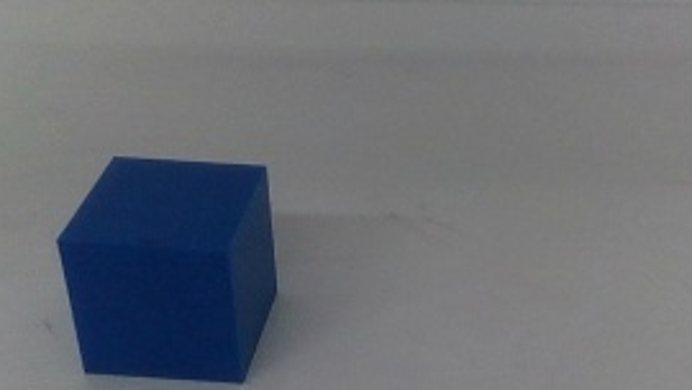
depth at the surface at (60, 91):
54.9 cm
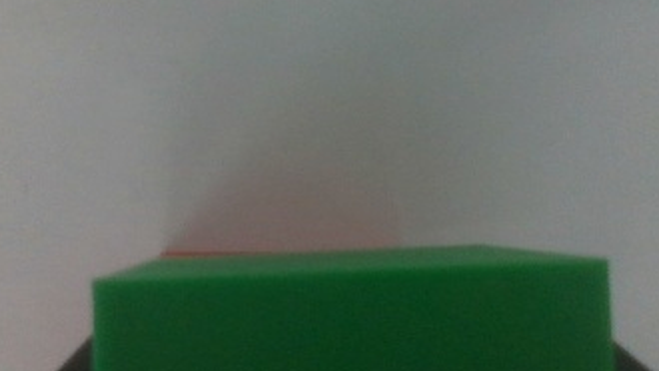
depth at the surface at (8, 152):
18.2 cm
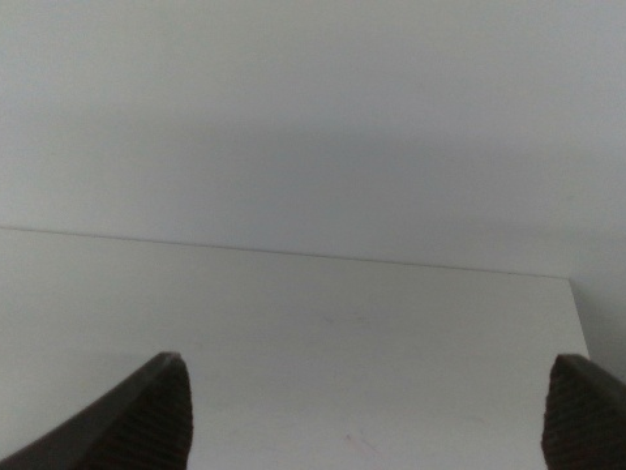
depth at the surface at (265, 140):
59.4 cm
